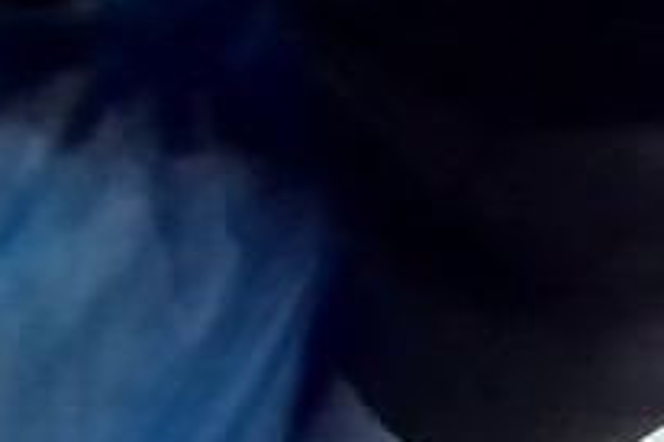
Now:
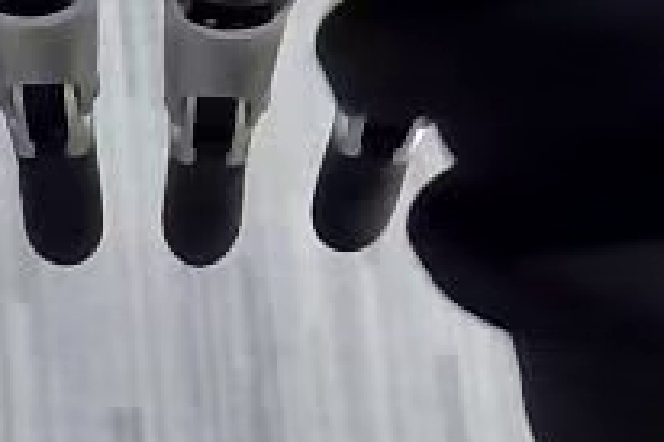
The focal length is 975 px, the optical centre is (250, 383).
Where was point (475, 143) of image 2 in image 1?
on the gripper
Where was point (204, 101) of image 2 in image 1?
moved
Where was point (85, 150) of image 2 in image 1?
moved
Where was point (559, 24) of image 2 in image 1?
on the gripper
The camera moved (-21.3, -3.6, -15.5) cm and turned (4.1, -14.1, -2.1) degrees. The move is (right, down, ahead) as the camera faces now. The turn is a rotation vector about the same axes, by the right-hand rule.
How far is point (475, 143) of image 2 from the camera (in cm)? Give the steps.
Match in image 1: it moves with the camera, so can't triangulate
Depth by eye ≈ 6.3 cm
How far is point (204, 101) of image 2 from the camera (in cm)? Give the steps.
Match in image 1: it moved, so can't triangulate
Depth by eye ≈ 15.8 cm
